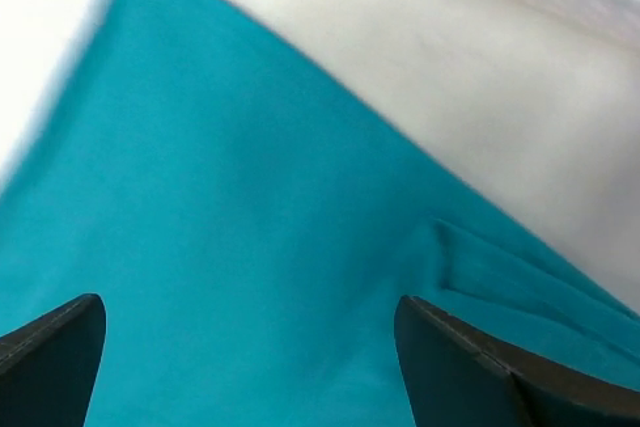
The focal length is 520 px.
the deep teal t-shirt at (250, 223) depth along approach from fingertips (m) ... 0.089
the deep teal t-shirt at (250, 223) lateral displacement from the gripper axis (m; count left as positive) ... -0.003
